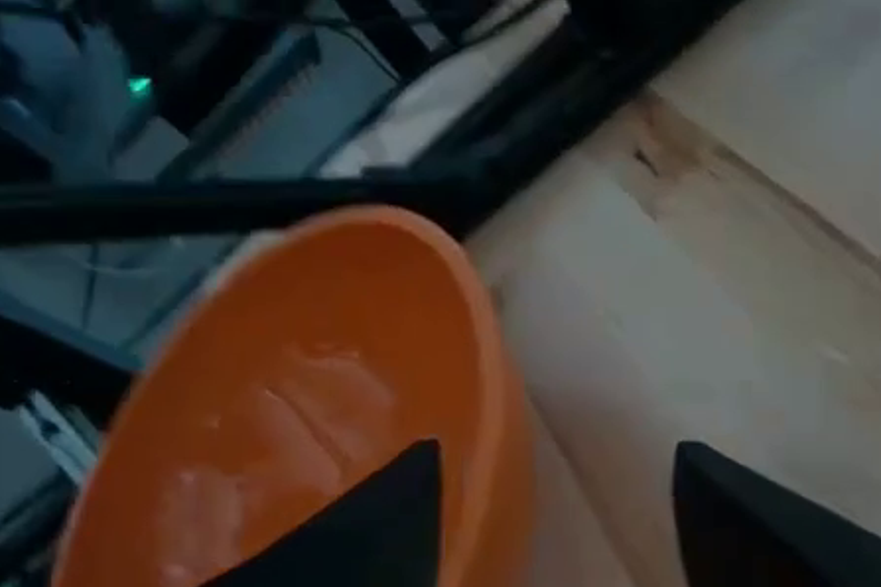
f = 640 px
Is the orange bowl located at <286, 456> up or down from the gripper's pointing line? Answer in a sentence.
It's down.
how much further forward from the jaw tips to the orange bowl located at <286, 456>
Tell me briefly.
Estimated 14.1 cm.
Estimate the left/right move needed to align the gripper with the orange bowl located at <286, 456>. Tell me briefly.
About 10.0 cm left.
